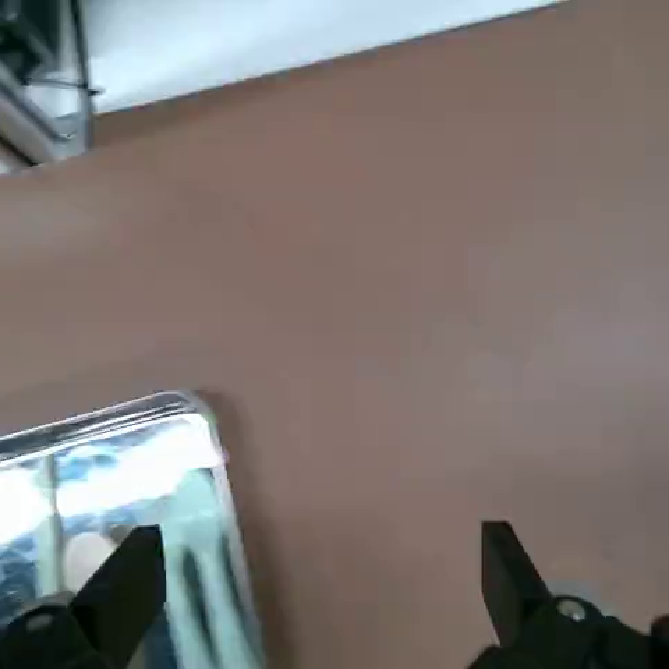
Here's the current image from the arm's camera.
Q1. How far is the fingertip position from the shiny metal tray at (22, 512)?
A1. About 308 mm from the shiny metal tray at (22, 512).

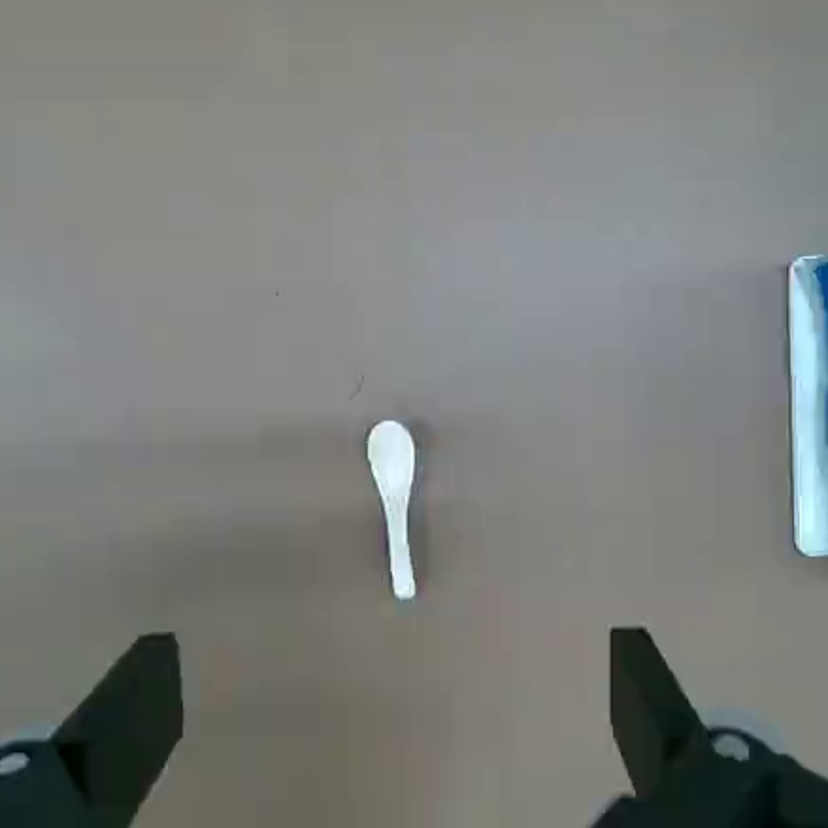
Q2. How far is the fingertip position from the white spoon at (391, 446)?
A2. About 418 mm from the white spoon at (391, 446).

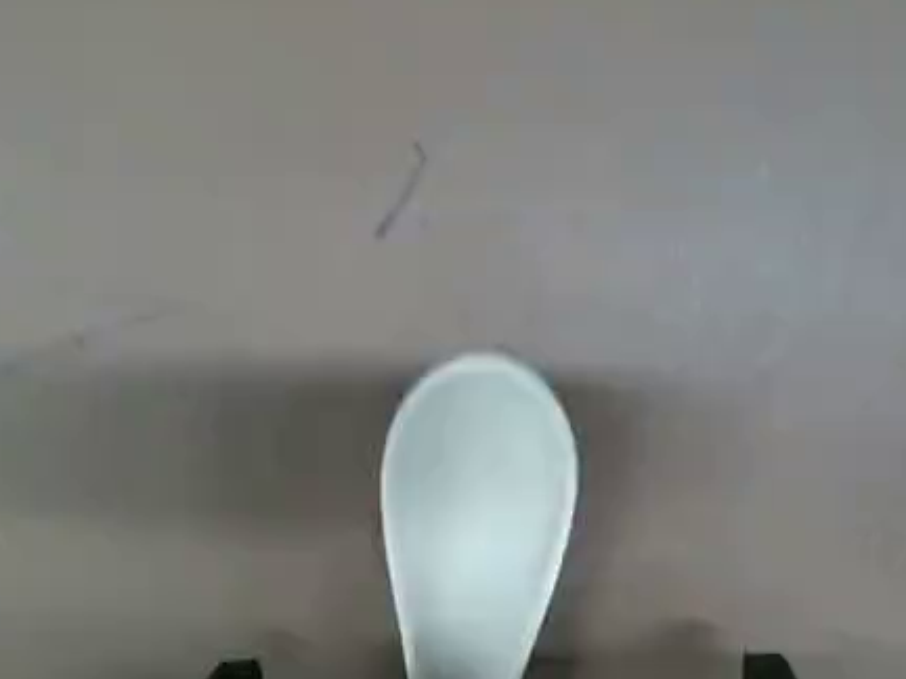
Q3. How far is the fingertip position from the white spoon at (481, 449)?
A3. About 44 mm from the white spoon at (481, 449).

